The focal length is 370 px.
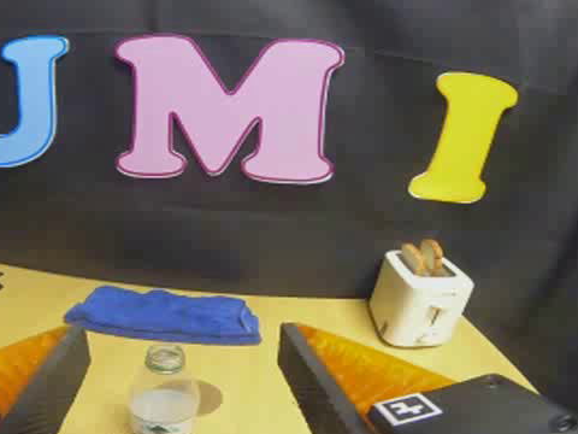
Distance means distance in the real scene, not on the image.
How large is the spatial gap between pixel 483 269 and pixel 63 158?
3.329 ft

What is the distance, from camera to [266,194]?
67.7 cm

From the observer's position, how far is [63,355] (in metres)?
0.101

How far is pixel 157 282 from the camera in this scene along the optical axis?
2.467 ft

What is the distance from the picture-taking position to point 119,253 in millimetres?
698

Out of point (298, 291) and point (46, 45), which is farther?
point (298, 291)

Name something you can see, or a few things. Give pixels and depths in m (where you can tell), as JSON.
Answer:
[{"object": "water bottle", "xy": [163, 405]}, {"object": "white toaster", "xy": [420, 298], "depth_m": 0.609}, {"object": "folded blue cloth", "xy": [160, 314], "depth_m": 0.657}]

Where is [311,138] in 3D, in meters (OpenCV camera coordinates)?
(0.044, -0.154, 0.628)

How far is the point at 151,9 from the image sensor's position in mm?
471

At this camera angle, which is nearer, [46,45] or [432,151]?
[46,45]

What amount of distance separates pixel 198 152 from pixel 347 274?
433 millimetres

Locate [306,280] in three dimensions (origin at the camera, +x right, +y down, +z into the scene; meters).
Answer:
(0.043, 0.155, 0.791)

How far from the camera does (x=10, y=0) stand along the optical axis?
1.281 ft

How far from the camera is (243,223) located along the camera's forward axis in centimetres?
70.2

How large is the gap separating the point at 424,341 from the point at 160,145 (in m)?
0.656

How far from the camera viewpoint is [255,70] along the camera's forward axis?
0.555 m

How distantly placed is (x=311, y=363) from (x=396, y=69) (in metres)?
0.618
